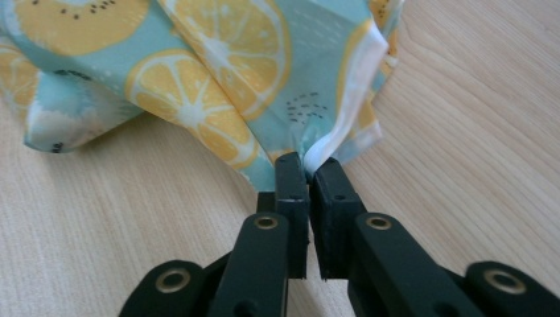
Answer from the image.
Query: which is nearer, the spot at pixel (474, 201) or the cloth located at (218, 68)
Result: the cloth located at (218, 68)
Query: The spot at pixel (68, 184) and the cloth located at (218, 68): distance in cm? Roughly is fine.
Result: 8cm
Query: What distance separates the spot at pixel (68, 184) from the camera in cm? Roughly is fine.
Result: 13cm
Query: distance camera the spot at pixel (448, 173)
In cm, please. Roughly is fine.
Result: 14cm
Query: Measured from the camera, is the spot at pixel (272, 271) farther than the spot at pixel (56, 176)?
Result: nope
Query: Report the depth value at the spot at pixel (126, 245). In cm, please. Roughly is fine.
Result: 11cm
Query: The spot at pixel (382, 206) is how far from the spot at pixel (272, 271) in cm? Roughly is fine.
Result: 9cm
Query: What distance is there between the spot at pixel (56, 176) and the spot at pixel (474, 201) in cm? Roughly is fine.
Result: 19cm
